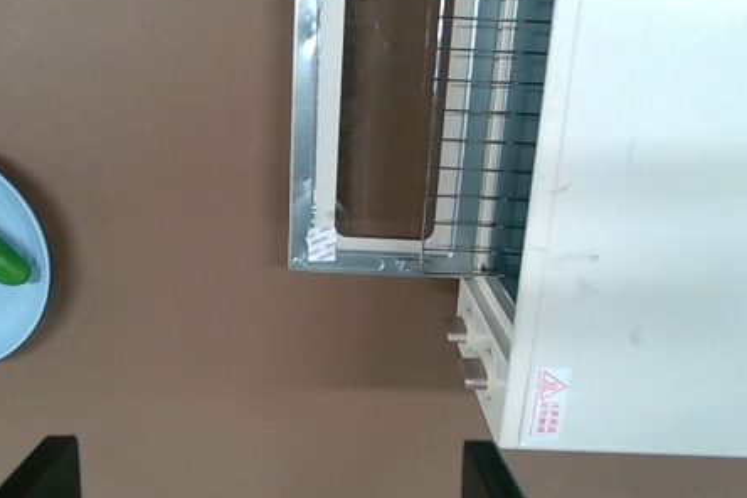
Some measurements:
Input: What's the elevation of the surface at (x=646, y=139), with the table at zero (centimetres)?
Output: Its height is 21.1 centimeters.
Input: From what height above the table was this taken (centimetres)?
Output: The camera is at 58.5 centimeters.
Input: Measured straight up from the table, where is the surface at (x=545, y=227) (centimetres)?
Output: Its height is 21.0 centimeters.
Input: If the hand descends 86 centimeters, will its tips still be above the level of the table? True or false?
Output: false
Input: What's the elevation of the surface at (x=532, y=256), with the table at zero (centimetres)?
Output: Its height is 20.9 centimeters.
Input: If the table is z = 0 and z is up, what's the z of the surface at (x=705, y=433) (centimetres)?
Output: It's 21.1 centimeters up.
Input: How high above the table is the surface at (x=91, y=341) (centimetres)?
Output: Its height is 0.0 centimeters.
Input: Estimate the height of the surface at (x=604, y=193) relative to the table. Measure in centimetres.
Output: It's 21.1 centimeters up.
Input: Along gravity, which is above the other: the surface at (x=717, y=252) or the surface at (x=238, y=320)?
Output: It's the surface at (x=717, y=252).
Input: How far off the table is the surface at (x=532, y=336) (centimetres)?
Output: It's 20.9 centimeters up.
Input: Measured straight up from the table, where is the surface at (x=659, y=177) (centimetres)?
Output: Its height is 21.1 centimeters.
